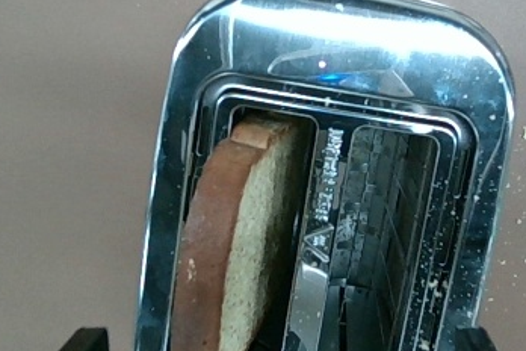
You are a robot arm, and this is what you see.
(1) Do you have the toaster in sight?
Solution: yes
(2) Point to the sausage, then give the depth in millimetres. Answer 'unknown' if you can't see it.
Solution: unknown
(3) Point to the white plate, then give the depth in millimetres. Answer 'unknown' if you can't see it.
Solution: unknown
